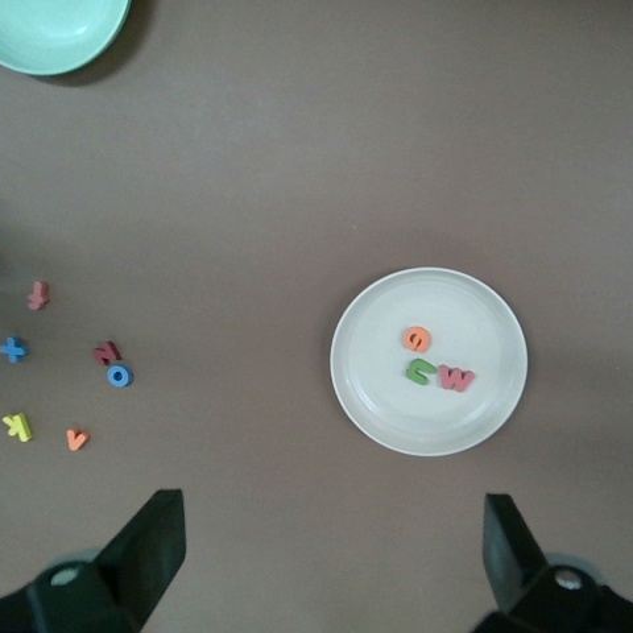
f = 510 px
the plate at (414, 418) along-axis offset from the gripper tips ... 38 cm.
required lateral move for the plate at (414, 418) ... Right.
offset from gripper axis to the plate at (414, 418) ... Right by 6 cm / down by 9 cm.
